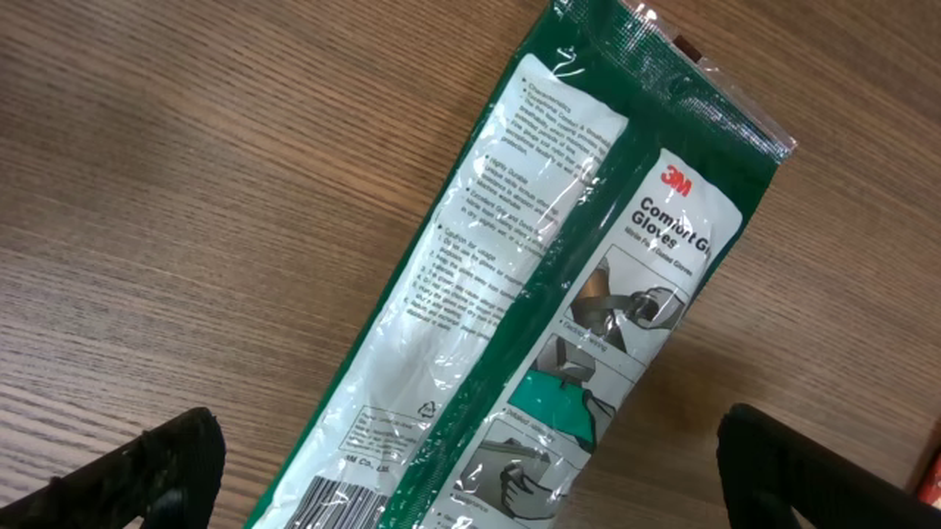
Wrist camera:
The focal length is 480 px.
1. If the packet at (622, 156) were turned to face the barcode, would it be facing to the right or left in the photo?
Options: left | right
left
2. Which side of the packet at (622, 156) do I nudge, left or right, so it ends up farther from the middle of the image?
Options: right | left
left
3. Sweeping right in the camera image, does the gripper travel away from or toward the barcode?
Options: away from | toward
away from
